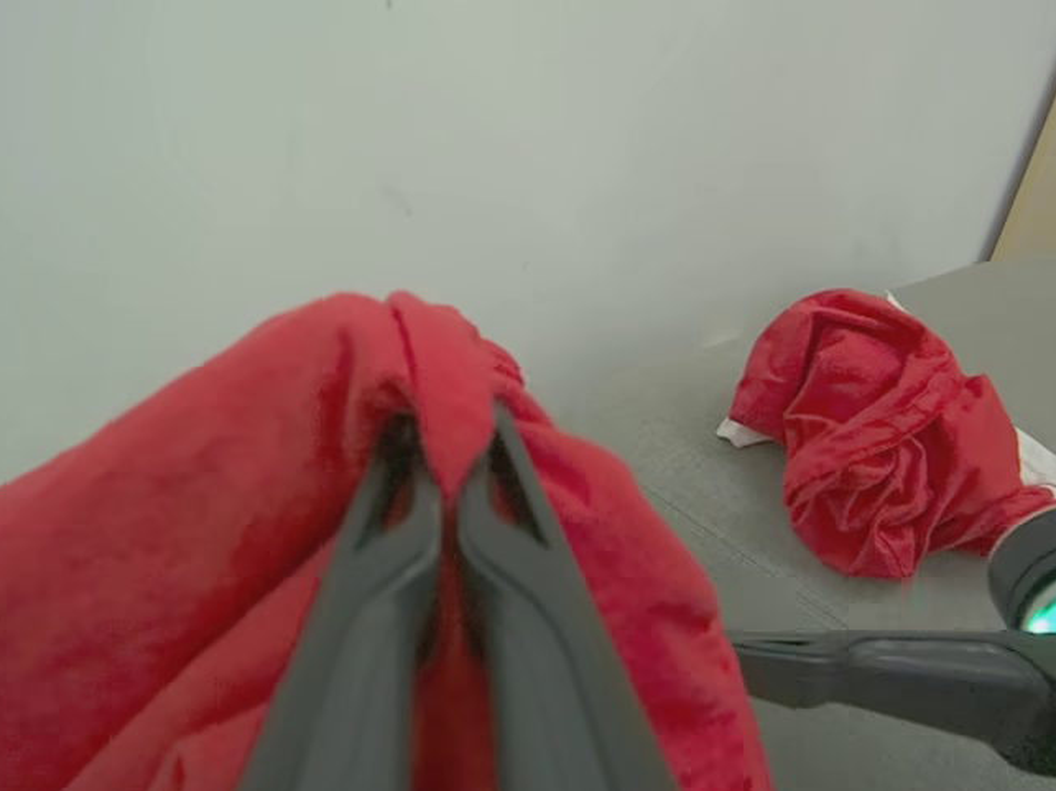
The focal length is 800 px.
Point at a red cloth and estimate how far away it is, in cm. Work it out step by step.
Pixel: (892, 428)
Edges: (803, 301), (946, 549)
Size in the image = sqrt((946 - 803)**2 + (549 - 301)**2) = 286 px
Real size ~ 16.2 cm
Distance = focal length * real size / size in the image = 800 * 16.2 / 286 = 45.3 cm
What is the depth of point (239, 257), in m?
0.645
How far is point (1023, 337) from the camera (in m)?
0.681
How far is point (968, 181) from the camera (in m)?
1.384
